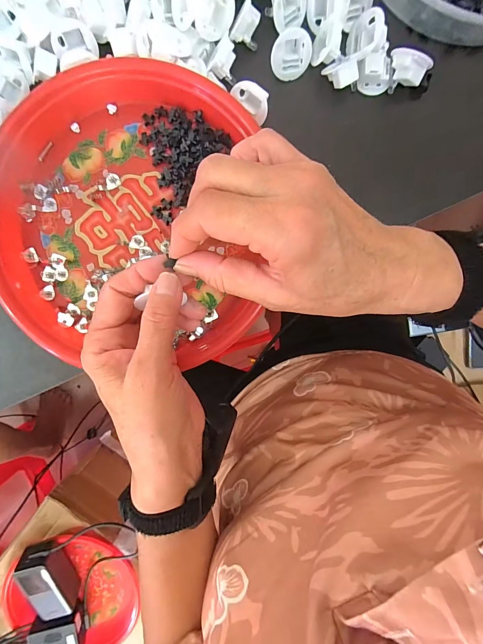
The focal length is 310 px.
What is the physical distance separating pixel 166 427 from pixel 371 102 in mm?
309

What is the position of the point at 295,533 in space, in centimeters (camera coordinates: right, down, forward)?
(3.6, 14.4, 21.3)

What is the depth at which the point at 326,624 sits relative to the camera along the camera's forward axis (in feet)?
0.512

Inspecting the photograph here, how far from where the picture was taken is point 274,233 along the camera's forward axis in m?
0.134

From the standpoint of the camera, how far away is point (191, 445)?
0.205 m

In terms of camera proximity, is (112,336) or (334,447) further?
(334,447)

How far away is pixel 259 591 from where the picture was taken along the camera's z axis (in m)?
0.197

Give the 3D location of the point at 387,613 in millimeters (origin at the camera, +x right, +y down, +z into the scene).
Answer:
(62, 124, 134)

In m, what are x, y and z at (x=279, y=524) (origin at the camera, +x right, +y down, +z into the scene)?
(0.027, 0.144, 0.223)

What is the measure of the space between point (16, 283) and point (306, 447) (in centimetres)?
27.6

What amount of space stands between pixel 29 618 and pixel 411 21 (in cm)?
97.3

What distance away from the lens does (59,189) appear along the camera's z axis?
26.7 cm

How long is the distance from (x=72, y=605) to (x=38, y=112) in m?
0.741

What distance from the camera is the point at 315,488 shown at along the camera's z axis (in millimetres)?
231

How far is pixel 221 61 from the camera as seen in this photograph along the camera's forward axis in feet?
0.800

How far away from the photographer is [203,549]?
0.240 m

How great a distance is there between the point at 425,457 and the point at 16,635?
79.3 centimetres

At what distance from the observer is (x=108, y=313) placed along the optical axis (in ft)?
0.621

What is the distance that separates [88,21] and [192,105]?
95 mm

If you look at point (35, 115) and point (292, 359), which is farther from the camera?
point (292, 359)

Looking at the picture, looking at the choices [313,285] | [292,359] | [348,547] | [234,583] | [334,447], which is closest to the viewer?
[313,285]

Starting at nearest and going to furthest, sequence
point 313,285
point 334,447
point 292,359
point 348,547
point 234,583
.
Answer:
point 313,285 < point 348,547 < point 234,583 < point 334,447 < point 292,359

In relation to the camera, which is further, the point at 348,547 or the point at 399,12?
the point at 399,12
